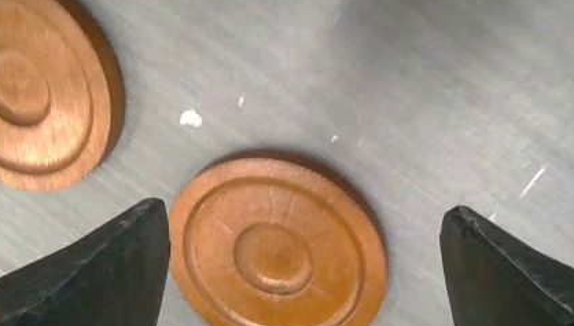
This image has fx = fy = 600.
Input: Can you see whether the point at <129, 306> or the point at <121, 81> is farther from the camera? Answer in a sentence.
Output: My answer is the point at <121, 81>.
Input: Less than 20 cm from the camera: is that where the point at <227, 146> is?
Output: No.
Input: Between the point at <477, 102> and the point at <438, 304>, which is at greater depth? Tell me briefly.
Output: Farther: the point at <438, 304>
